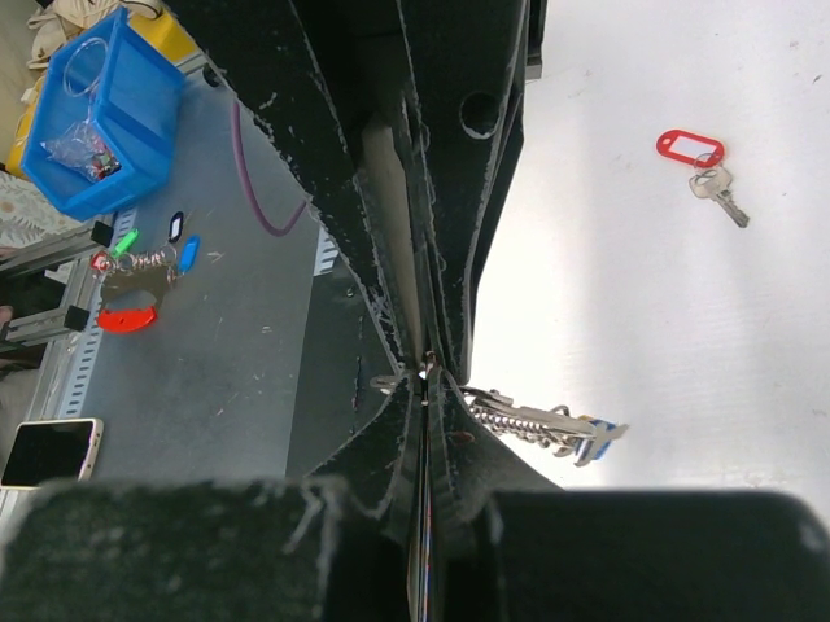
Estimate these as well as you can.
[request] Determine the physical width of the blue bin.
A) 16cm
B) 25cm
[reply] B)
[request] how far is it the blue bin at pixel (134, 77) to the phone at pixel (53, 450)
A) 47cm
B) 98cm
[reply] A)
